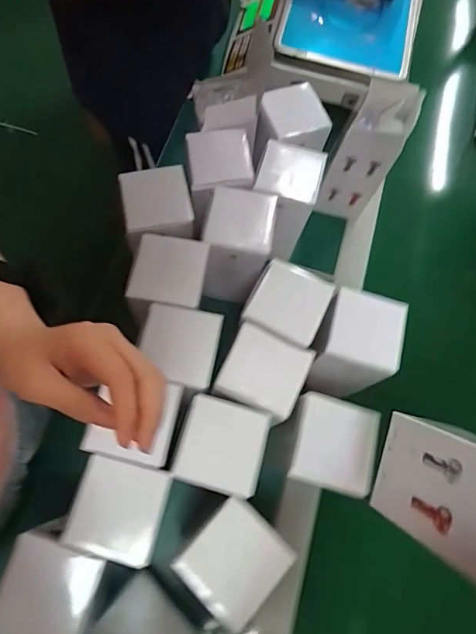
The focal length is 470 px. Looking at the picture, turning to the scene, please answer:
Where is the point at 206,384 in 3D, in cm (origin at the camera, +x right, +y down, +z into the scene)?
(-3.0, 6.0, 44.1)

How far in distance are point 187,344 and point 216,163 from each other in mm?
256

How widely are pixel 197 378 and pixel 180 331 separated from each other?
48 millimetres

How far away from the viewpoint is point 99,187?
722mm

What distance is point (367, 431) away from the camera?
1.444 feet

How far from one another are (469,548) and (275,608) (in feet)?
1.044

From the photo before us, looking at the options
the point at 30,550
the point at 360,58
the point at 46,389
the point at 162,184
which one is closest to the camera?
the point at 46,389

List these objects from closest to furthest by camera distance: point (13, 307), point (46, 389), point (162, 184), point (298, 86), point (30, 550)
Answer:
point (46, 389) → point (13, 307) → point (30, 550) → point (162, 184) → point (298, 86)

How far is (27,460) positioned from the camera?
1.539ft

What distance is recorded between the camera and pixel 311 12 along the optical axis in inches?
26.45

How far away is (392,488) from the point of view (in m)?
0.346

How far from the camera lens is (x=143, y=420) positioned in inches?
11.17

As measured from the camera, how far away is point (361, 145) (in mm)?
537

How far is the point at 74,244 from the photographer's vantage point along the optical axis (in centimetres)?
70.5

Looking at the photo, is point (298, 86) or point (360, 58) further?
point (360, 58)

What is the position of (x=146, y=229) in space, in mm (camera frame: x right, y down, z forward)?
(-96, -92, 477)

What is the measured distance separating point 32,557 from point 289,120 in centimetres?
49.9

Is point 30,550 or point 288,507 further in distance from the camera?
point 288,507

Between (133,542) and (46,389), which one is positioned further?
(133,542)

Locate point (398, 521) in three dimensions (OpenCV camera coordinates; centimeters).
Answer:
(10.7, 13.5, 33.6)

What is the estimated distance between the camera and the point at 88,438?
0.416 metres

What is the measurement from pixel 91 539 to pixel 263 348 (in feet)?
0.708

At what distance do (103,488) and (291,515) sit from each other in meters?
0.242
